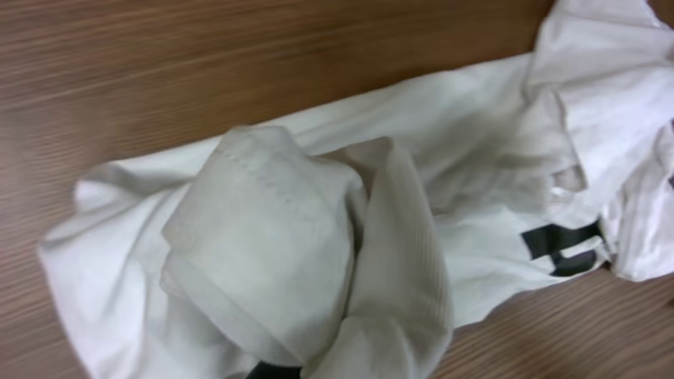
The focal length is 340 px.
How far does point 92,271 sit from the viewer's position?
169 mm

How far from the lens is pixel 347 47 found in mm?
215

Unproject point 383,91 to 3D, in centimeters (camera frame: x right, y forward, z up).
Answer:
(3.0, 22.5, 6.5)

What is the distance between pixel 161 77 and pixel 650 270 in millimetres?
377

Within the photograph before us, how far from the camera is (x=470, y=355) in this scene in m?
0.27

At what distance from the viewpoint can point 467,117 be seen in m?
0.24

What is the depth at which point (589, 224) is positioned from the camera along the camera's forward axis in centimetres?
27.1

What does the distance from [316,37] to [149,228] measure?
145 mm

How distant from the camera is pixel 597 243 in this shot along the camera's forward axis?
27.3 cm

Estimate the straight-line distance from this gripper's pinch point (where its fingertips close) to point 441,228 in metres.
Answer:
0.17

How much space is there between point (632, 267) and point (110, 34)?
39.4cm

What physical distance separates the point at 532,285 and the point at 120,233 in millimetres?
288

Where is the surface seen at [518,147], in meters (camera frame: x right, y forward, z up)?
(0.118, 0.223, 0.028)

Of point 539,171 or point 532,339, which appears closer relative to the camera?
point 539,171

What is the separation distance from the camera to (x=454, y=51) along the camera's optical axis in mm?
240

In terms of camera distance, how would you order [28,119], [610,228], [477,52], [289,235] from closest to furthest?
1. [289,235]
2. [28,119]
3. [477,52]
4. [610,228]

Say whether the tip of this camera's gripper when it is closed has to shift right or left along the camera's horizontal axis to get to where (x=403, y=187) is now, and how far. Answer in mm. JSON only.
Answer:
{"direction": "right", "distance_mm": 20}

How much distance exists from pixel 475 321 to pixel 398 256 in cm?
20.6

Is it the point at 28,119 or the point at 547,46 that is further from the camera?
the point at 547,46

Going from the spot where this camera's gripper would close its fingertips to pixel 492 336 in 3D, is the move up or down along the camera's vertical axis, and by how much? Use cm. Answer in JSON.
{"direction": "down", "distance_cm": 8.4}

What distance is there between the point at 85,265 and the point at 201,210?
5.11 inches

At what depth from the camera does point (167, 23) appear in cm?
18.2

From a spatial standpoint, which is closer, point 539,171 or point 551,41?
point 539,171

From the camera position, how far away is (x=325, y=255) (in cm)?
9.0

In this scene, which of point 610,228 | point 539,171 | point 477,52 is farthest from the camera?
point 610,228

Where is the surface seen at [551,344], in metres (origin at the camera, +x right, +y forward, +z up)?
(0.187, 0.296, -0.135)

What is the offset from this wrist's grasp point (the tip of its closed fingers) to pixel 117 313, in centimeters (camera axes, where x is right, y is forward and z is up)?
(-11.0, 7.6, -2.9)
